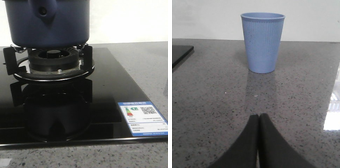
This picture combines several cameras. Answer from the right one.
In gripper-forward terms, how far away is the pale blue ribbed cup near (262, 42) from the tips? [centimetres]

20.4 centimetres from the fingertips.

